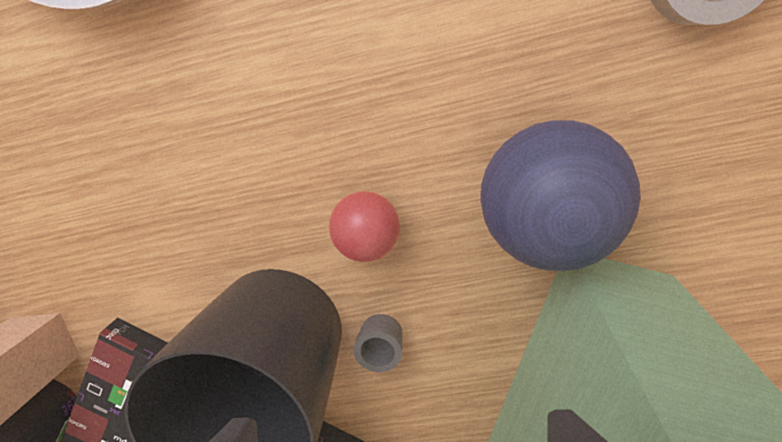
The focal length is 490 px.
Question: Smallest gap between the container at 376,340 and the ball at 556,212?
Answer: around 9.2 cm

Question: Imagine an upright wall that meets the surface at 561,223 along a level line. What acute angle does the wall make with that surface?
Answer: around 81°

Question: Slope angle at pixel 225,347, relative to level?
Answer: around 89°

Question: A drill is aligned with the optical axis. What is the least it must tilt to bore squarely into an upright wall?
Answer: around 68°

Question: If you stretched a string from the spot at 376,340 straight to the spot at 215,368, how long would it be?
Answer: around 10.7 cm

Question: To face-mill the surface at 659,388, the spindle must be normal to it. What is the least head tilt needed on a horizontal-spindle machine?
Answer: around 0°

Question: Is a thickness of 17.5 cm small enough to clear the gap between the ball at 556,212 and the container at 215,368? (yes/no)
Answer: no

